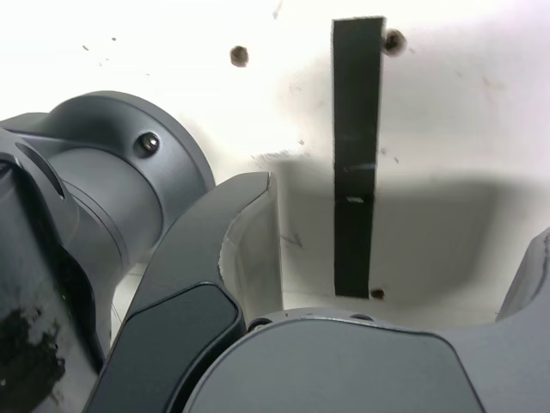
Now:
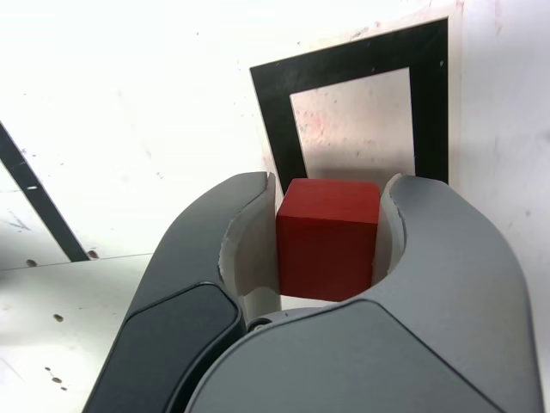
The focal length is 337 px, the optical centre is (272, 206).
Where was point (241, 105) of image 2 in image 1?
out of view
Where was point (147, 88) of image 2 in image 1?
out of view
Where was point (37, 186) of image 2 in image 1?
[365, 199]
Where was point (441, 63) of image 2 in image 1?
out of view
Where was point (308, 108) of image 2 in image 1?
out of view
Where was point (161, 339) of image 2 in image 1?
on the gripper
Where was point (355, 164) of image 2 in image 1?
out of view
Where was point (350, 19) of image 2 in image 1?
out of view
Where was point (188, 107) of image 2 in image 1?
out of view
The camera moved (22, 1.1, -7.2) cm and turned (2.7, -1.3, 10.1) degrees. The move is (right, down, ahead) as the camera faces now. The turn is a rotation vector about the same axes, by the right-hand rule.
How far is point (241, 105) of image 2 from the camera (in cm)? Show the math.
In image 1: out of view, so can't triangulate
Estimated depth ≈ 18.8 cm
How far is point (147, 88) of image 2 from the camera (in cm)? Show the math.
In image 1: out of view, so can't triangulate
Estimated depth ≈ 19.1 cm
